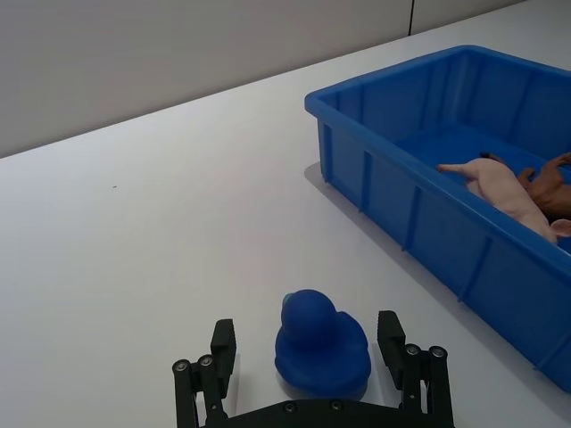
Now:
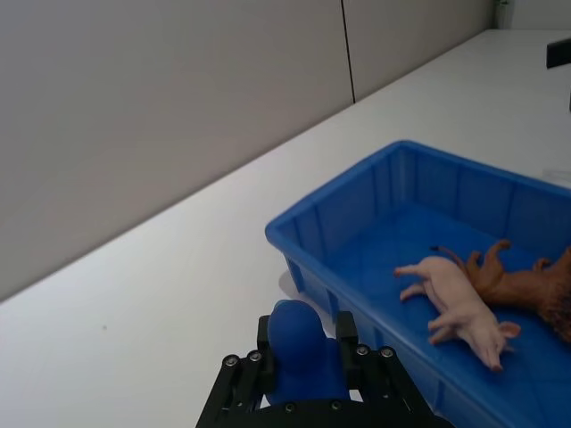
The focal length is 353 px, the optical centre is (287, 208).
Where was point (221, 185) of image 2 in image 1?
[256, 86]
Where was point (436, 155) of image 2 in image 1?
[507, 60]
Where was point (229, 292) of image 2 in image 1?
[250, 173]
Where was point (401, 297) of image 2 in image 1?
hidden
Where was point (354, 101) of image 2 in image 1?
[410, 33]
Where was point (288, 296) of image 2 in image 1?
[315, 186]
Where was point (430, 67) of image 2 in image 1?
[500, 13]
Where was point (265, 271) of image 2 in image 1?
[291, 160]
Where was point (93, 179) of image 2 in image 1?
[126, 42]
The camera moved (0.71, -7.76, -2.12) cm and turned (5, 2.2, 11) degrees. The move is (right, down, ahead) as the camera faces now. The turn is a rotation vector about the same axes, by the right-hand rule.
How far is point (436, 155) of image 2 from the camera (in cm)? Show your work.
Match in image 1: (507, 60)
Lens distortion: small
With the camera's turn undone = (507, 60) rotated by (-5, -2.2, -11) degrees = (454, 62)
Parallax in y = 62 − 155 = -93 px
Pixels from centre = 62 − 208 = -146 px
Depth = (focal length × move down − pixels from centre × move ahead) ÷ parallax = (353 × (-7.76) − (-146) × (-2.12)) ÷ (-93) = (-2739.28 − 309.52) ÷ (-93) = -3048.8 ÷ (-93) = 32.8 cm
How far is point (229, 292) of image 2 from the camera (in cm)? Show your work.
Match in image 1: (250, 173)
Lens distortion: small
With the camera's turn undone = (250, 173) rotated by (-5, -2.2, -11) degrees = (233, 213)
Parallax in y = 213 − 292 = -79 px
Pixels from centre = 213 − 208 = 5 px
Depth = (focal length × move down − pixels from centre × move ahead) ÷ parallax = (353 × (-7.76) − 5 × (-2.12)) ÷ (-79) = (-2739.28 − (-10.6)) ÷ (-79) = -2728.68 ÷ (-79) = 34.5 cm
